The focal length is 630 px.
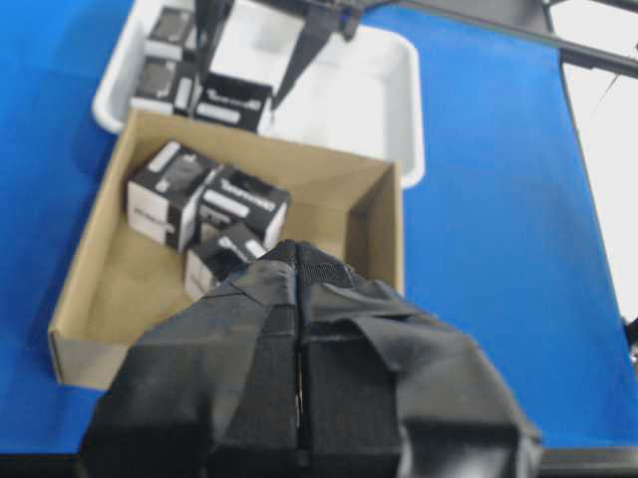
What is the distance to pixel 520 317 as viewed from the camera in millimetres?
541

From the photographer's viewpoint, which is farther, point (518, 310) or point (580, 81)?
point (580, 81)

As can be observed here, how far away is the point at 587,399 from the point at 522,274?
12.1cm

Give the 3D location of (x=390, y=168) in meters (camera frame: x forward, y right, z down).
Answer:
(0.531, 0.069, -0.055)

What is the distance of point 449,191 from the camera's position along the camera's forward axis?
615 millimetres

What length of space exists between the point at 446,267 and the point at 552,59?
391 millimetres

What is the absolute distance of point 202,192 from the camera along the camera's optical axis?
489mm

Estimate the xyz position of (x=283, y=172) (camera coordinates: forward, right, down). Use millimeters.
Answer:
(545, -20, -53)

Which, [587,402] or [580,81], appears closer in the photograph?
[587,402]

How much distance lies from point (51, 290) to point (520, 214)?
42.8 cm

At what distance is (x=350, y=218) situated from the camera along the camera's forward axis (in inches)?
22.42

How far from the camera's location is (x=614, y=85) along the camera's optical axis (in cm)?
79.5

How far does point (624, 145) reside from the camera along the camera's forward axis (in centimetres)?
72.2

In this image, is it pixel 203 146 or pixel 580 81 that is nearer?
pixel 203 146

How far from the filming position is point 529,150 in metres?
0.677

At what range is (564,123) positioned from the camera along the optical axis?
718 mm

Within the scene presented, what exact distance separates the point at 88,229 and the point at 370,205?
24.6 centimetres

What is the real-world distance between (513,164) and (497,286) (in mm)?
163

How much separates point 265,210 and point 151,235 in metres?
0.097

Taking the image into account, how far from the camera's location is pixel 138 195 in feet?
1.588

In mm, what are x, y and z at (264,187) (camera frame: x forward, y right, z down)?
(510, -34, -38)
